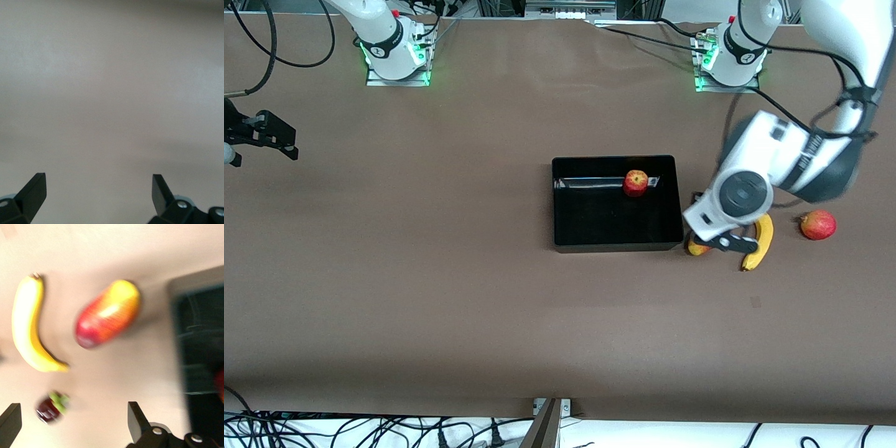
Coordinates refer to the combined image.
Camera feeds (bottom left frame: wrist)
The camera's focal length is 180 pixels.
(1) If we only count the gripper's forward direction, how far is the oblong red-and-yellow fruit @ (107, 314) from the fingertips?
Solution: Still 9 cm.
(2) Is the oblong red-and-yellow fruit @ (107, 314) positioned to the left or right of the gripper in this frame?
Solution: Right!
